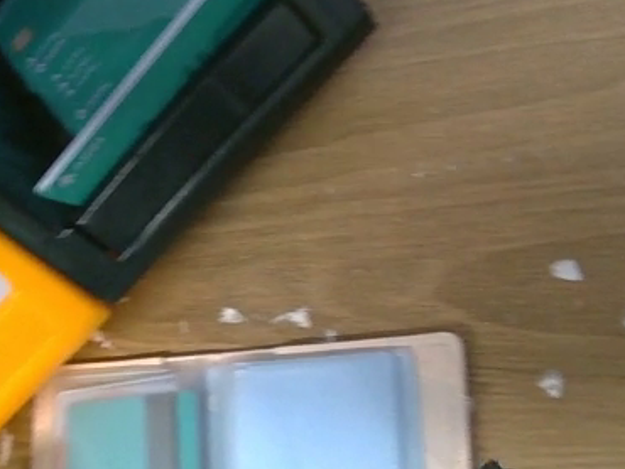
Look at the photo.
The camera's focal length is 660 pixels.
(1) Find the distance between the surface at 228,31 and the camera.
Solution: The surface at 228,31 sits about 19 centimetres away.
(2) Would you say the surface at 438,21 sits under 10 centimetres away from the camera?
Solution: no
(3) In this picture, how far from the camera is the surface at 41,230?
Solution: Its depth is about 19 centimetres.
